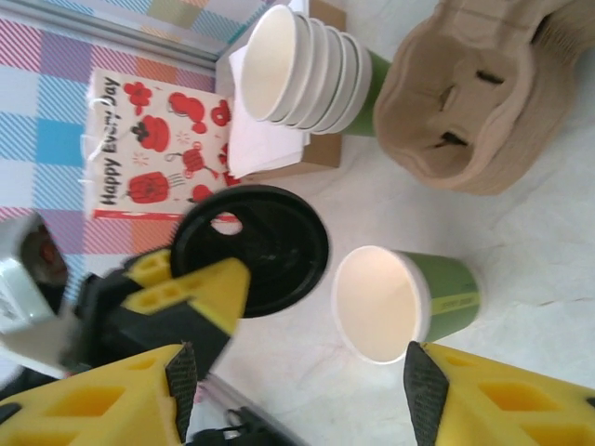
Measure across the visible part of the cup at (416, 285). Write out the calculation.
Physical span ≈ 12.0 cm
Endpoints: (337, 324), (462, 263)
Span in the image = sqrt((462 - 337)^2 + (324 - 263)^2) = 139 px
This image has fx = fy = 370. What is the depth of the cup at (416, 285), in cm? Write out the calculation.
Distance = focal length * physical span / span in the image = 370 * 12.0 / 139 = 31.9 cm
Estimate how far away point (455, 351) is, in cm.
8.2
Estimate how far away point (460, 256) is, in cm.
33.3
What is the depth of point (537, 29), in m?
0.201
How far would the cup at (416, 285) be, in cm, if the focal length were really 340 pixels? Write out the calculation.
Distance = focal length * physical span / span in the image = 340 * 12.0 / 139 = 29.4 cm
